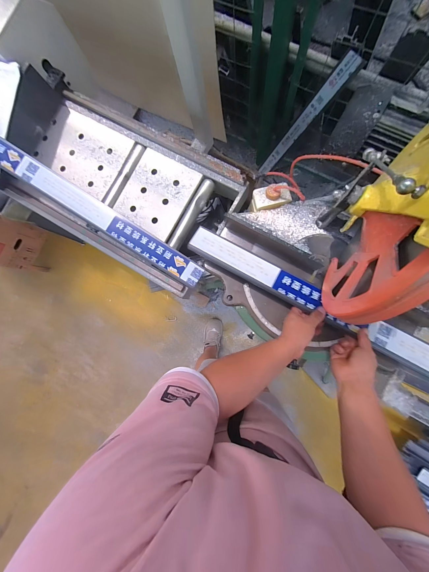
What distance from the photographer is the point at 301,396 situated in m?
1.23

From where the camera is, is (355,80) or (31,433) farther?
(31,433)

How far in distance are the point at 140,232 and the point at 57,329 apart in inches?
52.14

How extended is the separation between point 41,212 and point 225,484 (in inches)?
35.36

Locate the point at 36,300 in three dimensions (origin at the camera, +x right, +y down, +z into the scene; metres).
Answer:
(-1.214, 0.095, 1.509)

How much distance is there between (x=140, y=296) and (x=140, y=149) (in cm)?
96.9

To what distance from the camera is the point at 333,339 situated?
1.832 feet

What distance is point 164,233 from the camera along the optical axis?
0.66 meters

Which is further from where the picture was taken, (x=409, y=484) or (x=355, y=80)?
(x=355, y=80)

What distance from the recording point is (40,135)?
70.8 cm

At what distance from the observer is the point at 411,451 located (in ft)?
3.38

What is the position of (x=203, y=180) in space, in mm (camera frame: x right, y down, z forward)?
(-32, -314, 659)

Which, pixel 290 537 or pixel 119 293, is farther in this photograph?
pixel 119 293

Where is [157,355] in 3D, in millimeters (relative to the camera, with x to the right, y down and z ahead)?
(-366, 444, 1414)

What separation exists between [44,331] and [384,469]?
183.2 centimetres

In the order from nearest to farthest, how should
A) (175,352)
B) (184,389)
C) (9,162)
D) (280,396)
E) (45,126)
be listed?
(184,389) → (9,162) → (45,126) → (280,396) → (175,352)

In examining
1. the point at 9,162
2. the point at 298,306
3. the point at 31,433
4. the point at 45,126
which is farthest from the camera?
the point at 31,433

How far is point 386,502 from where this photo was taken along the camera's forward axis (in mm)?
326

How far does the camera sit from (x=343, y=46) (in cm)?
68.7

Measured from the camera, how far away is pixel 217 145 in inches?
55.75

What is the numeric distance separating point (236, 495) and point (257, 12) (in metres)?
1.16

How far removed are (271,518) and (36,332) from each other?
182.3cm

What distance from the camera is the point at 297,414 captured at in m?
1.23
